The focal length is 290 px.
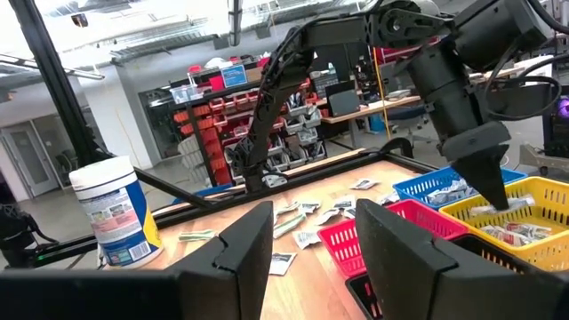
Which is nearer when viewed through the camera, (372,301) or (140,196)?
(372,301)

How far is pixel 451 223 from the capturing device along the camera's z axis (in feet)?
1.124

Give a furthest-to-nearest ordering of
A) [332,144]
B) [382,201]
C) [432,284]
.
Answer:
[332,144], [382,201], [432,284]

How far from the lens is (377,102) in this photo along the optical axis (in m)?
2.551

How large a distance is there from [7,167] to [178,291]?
6498mm

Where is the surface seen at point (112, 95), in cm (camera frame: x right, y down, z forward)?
(-301.1, -116.1, 497.4)

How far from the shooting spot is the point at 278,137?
244.9 cm

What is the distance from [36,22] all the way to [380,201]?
2.596 feet

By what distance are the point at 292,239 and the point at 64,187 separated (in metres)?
6.122

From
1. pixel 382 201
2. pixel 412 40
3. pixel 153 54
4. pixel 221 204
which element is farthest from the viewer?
pixel 153 54

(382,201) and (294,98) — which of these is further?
(294,98)

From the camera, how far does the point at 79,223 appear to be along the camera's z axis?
11.533 ft

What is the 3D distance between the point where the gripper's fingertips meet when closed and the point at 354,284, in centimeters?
22.0

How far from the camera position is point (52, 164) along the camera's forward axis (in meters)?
4.953

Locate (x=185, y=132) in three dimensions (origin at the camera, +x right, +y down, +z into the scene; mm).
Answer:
(-1003, -295, 2881)

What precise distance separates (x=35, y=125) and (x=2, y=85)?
2.304ft

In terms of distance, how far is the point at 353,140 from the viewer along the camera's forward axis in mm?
2762

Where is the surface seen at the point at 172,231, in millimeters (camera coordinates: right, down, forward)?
(-277, 169, 701)

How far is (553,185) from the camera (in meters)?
0.364

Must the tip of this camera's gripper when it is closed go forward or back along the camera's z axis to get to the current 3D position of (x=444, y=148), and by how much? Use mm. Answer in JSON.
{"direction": "forward", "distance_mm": 173}

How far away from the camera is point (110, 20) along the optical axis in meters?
3.964

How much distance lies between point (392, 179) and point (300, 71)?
12.72 inches

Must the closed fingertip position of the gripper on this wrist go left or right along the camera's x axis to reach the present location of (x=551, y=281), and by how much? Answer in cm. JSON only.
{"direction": "right", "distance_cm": 2.2}

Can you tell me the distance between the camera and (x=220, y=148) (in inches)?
108.99

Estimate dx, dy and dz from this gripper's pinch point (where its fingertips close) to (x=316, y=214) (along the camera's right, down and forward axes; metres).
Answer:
(0.053, 0.088, 0.475)

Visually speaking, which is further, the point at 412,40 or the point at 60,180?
the point at 60,180

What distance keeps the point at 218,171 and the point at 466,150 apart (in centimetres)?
269.4
